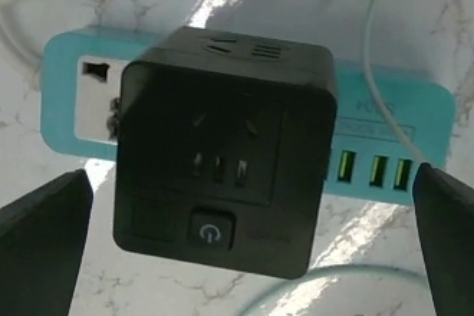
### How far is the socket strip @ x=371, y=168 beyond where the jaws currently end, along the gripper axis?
4.1 cm.

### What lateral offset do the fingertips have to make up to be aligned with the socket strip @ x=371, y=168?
4.6 cm to the right.

